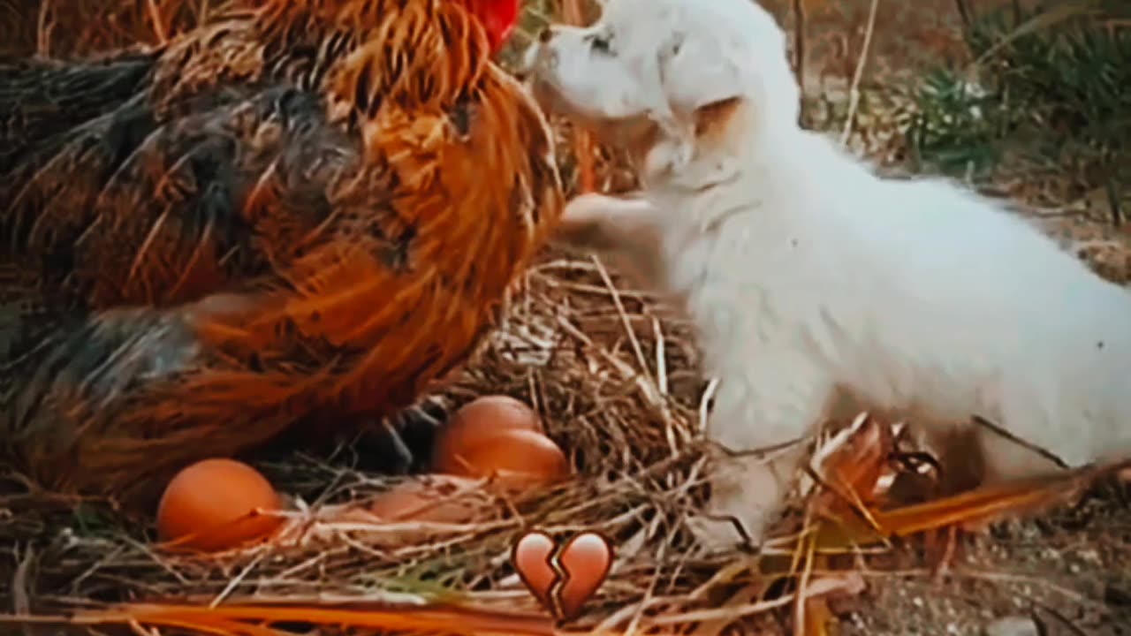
Estimate how far from the lens the brown egg @ [217, 506] is. Report lengths in cm. 105.6
Can the hand, opened 2.3cm, get around the brown egg @ [217, 506]? Reply YES or NO. NO.
